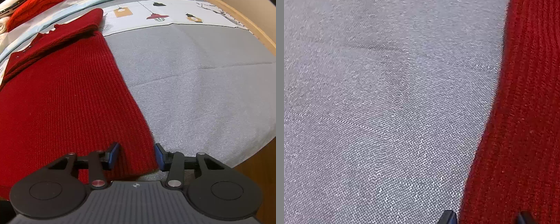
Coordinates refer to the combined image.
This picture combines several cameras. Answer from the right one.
Query: The spot at (x=488, y=161) and the grey woven cover at (x=320, y=80): which of them is farther from the lens?
Result: grey woven cover at (x=320, y=80)
Query: Can you measure the spot at (x=532, y=154) to the grey woven cover at (x=320, y=80), in centimetres?
Result: 14.4
Query: Tell me the distance between the spot at (x=538, y=91) and the spot at (x=506, y=65). (in centimetres)
Result: 2.9
Query: Give me the depth of the spot at (x=504, y=132). (in centimetres)
Result: 16.6
Query: Determine whether the spot at (x=506, y=65) or the spot at (x=480, y=11) is closer to the camera.
Result: spot at (x=506, y=65)
Query: Distance from the spot at (x=488, y=161) to the spot at (x=504, y=132), in centimetres?
Result: 2.0
